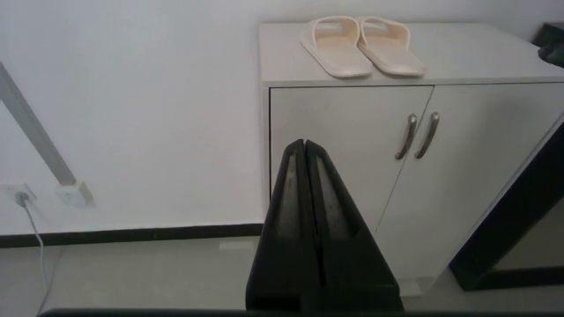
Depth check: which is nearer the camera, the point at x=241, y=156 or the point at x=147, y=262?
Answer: point at x=241, y=156
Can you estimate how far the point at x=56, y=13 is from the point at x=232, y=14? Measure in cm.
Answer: 30.2
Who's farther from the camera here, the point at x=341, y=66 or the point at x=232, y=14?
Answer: point at x=232, y=14
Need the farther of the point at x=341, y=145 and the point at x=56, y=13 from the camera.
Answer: point at x=56, y=13
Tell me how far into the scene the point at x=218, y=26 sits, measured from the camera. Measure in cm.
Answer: 53.4
